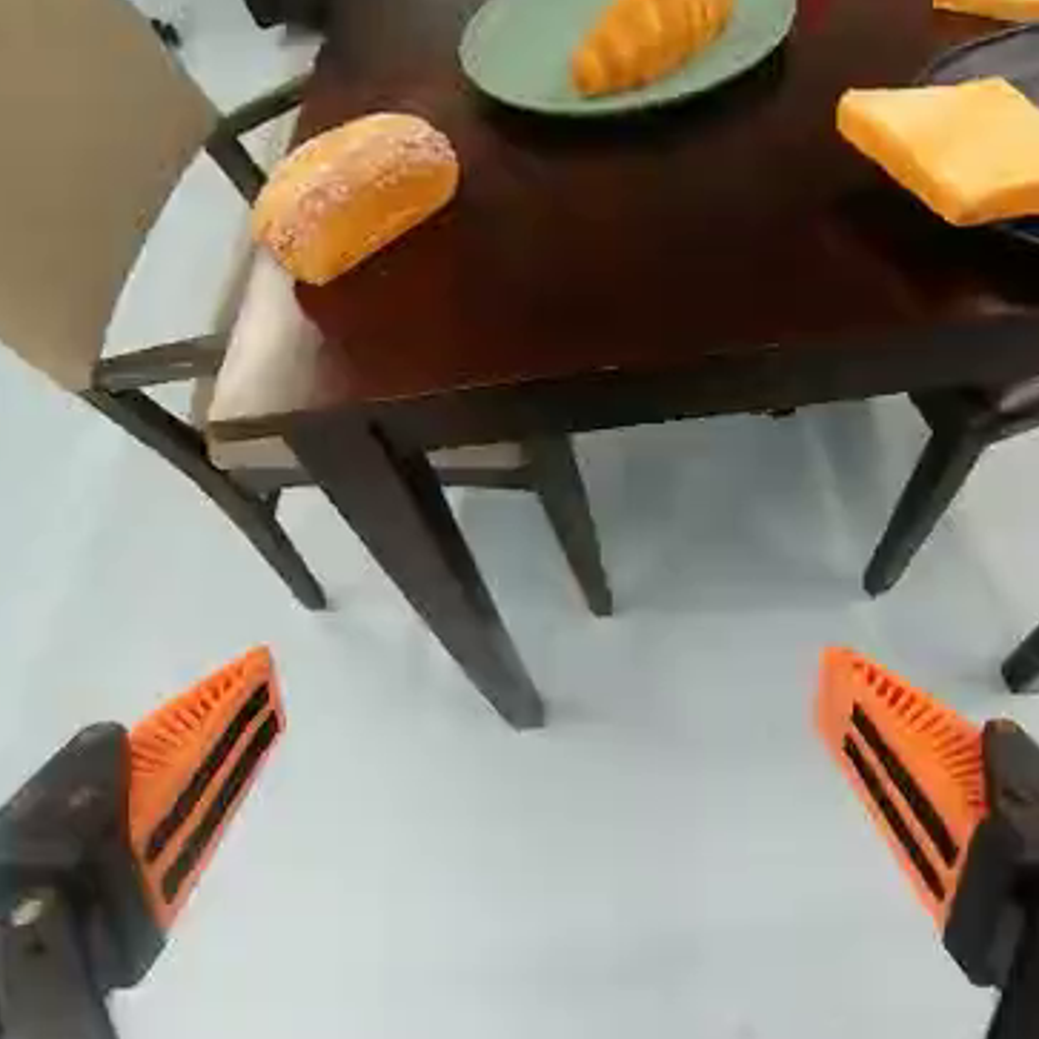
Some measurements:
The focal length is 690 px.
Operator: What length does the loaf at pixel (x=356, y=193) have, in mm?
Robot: 130 millimetres
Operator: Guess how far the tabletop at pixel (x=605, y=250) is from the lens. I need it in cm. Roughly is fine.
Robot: 41 centimetres
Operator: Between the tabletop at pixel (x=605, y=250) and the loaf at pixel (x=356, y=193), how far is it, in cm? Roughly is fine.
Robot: 15 centimetres
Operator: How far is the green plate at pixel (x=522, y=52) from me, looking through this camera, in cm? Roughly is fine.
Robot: 53 centimetres
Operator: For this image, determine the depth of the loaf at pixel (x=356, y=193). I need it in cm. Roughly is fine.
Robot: 40 centimetres
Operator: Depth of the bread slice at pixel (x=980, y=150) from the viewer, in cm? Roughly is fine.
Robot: 35 centimetres
